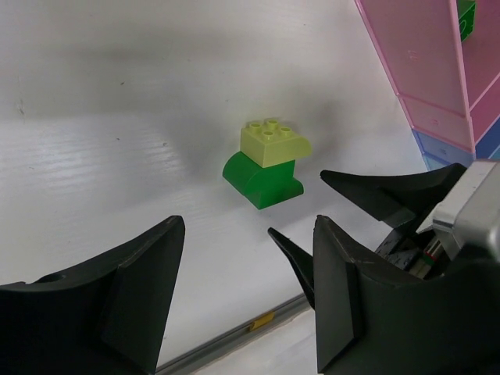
sideways move needed to align with the dark green lego seen at (266, 187)? Reply in plain English. Answer: Maybe 18 mm right.
Which way should the end effector shift to line up with the pale yellow-green lego seen at (269, 144), left or right? Reply in plain English. Answer: Right, judging by the image.
Project the fingertip-to-dark green lego seen at (266, 187) vector onto the approach axis: how long is it? Reply in plain English. Answer: 71 mm along the approach axis.
Determine the axial distance between the fingertips and the pale yellow-green lego seen at (269, 144). Reply in plain English. Answer: Looks like 82 mm.
